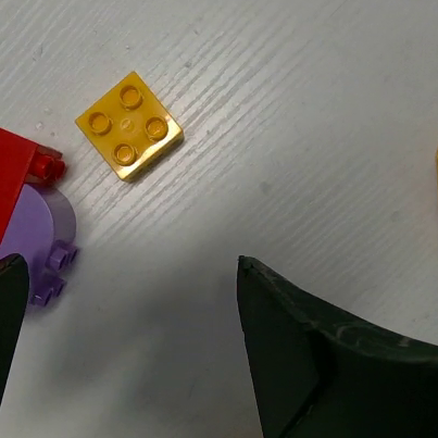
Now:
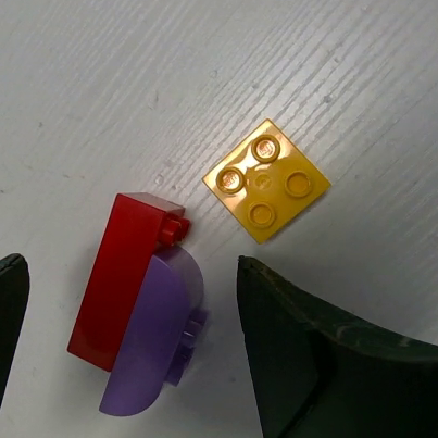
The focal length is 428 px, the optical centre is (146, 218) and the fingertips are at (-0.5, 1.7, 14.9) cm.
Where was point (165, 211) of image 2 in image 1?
[38, 144]
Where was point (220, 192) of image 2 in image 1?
[90, 134]
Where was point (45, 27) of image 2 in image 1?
out of view
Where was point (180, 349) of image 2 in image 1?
[48, 276]
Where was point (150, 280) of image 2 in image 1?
[22, 209]
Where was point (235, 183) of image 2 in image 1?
[103, 126]
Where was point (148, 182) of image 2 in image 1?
[29, 127]
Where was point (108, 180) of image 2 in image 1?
out of view
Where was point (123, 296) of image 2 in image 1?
out of view
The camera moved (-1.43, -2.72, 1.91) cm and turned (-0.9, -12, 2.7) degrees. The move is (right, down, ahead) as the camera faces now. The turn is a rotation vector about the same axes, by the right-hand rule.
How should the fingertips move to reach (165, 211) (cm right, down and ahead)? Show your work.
In image 1: (38, 144)
Lens distortion: small
With the camera's turn undone = (38, 144) rotated by (0.9, 12, -2.7) degrees = (126, 142)
Shift in y = 142 - 211 = -69 px
Pixels from centre = 142 - 218 = -76 px
Depth = (focal length * move down - pixels from centre * move ahead) / shift = (428 * (-2.72) - (-76) * 1.91) / (-69) = (-1164.16 - (-145.16)) / (-69) = -1019 / (-69) = 14.8 cm
Right of the camera = (x - centre x) * depth / focal length = (165 - 146) * 14.8 / 428 = 0.7 cm
Down from the camera = (y - centre y) * depth / focal length = (211 - 218) * 14.8 / 428 = -0.2 cm
Offset = (right, down, depth) - fingertips = (0.7, -0.2, 14.8) - (-0.5, 1.7, 14.9) = (1.2, -1.9, -0.1) cm
Between the fingers? maybe
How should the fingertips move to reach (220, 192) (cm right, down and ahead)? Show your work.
In image 1: (90, 134)
Lens distortion: small
With the camera's turn undone = (90, 134) rotated by (0.9, 12, -2.7) degrees = (176, 128)
Shift in y = 128 - 192 = -64 px
Pixels from centre = 128 - 218 = -90 px
Depth = (focal length * move down - pixels from centre * move ahead) / shift = (428 * (-2.72) - (-90) * 1.91) / (-64) = (-1164.16 - (-171.9)) / (-64) = -992.26 / (-64) = 15.5 cm
Right of the camera = (x - centre x) * depth / focal length = (220 - 146) * 15.5 / 428 = 2.7 cm
Down from the camera = (y - centre y) * depth / focal length = (192 - 218) * 15.5 / 428 = -0.9 cm
Offset = (right, down, depth) - fingertips = (2.7, -0.9, 15.5) - (-0.5, 1.7, 14.9) = (3.2, -2.6, 0.6) cm
Between the fingers? no
